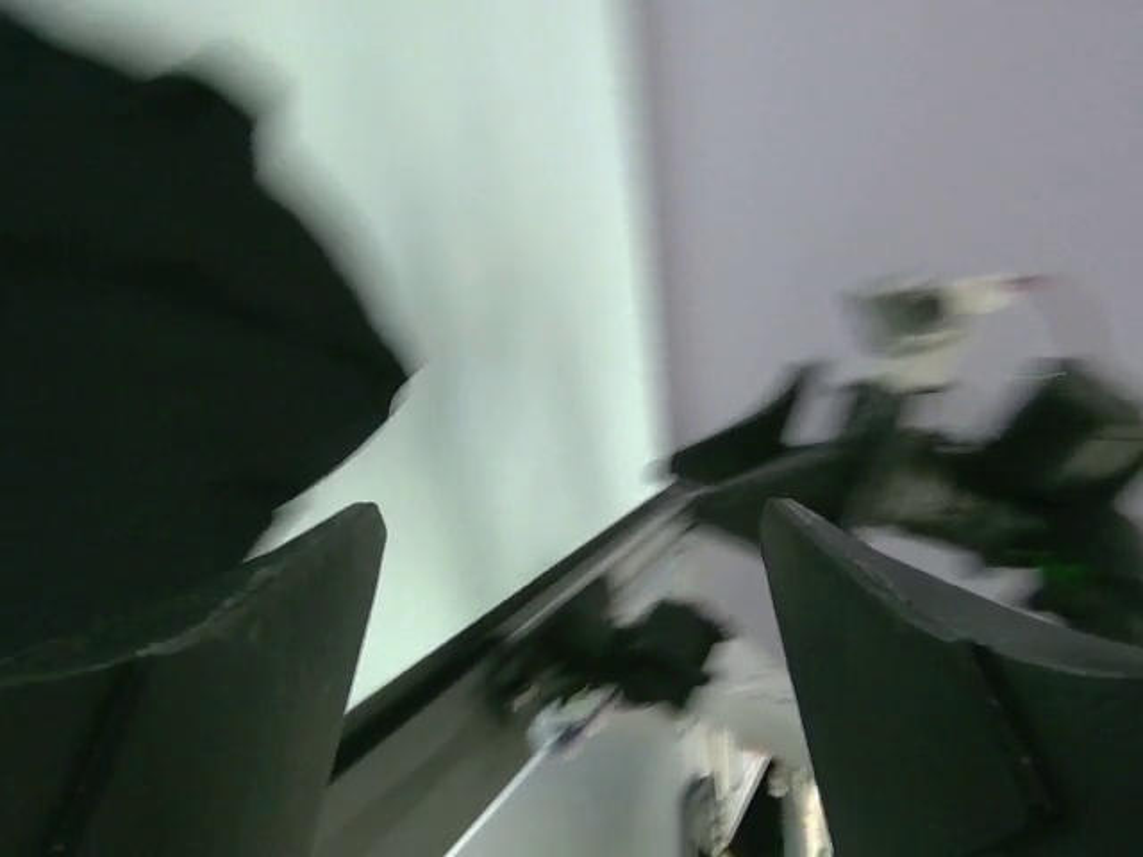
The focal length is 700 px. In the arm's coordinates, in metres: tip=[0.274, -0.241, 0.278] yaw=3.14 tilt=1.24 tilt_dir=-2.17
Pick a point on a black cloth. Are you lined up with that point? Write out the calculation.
Black cloth: pixel (197, 366)
Going straight down, the gripper lands at: (34, 482)
Gap right in the picture ~ 0.074 m
Gap up in the picture ~ 0.056 m
Picture right, in the arm's axes = (cos(yaw), sin(yaw)) = (cos(3.14), sin(3.14)) = (-1.000, 0.002)
Picture up, in the arm's axes = (-sin(yaw), cos(yaw)) = (-0.002, -1.000)
Move = gap right * picture right + gap up * picture up = 0.074 * (-1.000, 0.002) + 0.056 * (-0.002, -1.000) = (-0.074, -0.056) m
Goal = tip + move = (0.274, -0.241) + (-0.074, -0.056) = (0.200, -0.297) m
Length of the move = sqrt((-0.074)**2 + (-0.056)**2) = 0.093 m
Lined up (within 0.02 m)? 0.093 >= 0.02, so no
